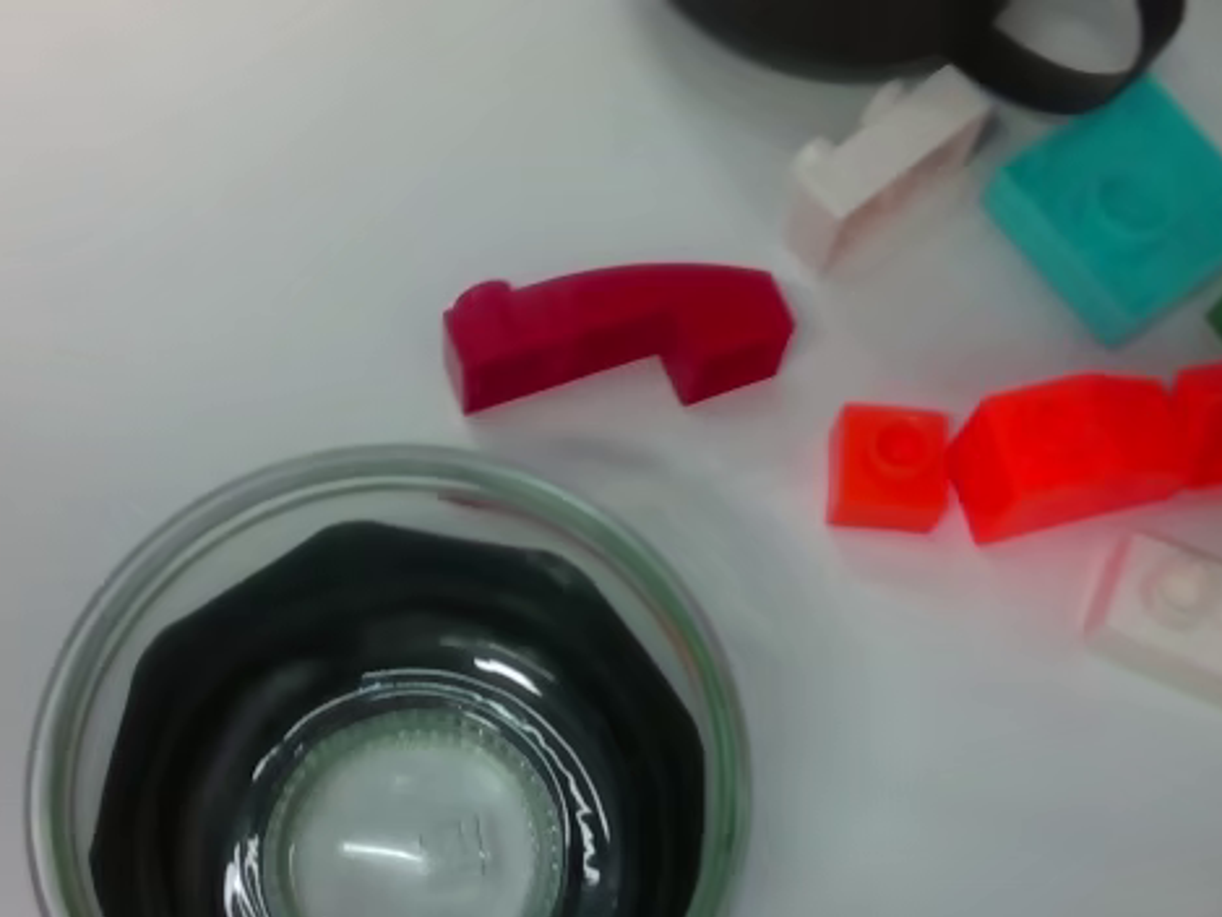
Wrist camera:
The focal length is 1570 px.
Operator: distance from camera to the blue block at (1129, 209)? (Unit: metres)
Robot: About 0.238 m.
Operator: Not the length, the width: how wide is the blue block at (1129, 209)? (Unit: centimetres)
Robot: About 3.2 cm, judging by the image.
